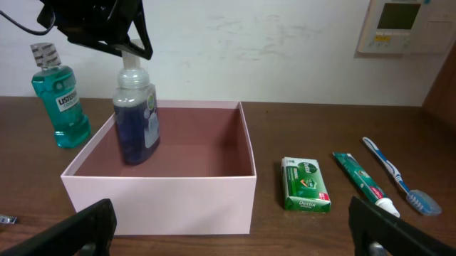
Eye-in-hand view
Scanning sideways across the image, starting from which edge, right or left, would the toothpaste tube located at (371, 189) turn up sooner? Return JSON. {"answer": "right"}
Does dragging the green packet located at (304, 189) rightward take it away from the middle of the image? Return JSON. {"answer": "yes"}
